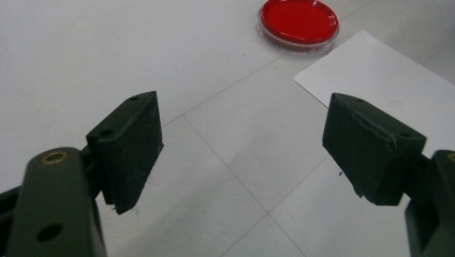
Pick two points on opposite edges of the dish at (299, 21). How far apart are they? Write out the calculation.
Real size ≈ 7.6 cm
Edge pixels: (261, 25), (338, 25)
Size in the image = 338 - 261 = 77 px
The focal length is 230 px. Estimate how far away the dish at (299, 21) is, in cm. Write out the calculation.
Distance = focal length · real size / size in the image = 230 · 7.6 / 77 = 22.7 cm
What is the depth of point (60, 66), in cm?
19.8
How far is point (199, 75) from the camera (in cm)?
20.1
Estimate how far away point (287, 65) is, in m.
0.212
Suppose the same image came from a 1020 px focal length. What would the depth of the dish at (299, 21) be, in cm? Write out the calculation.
Distance = focal length · real size / size in the image = 1020 · 7.6 / 77 = 100.7 cm
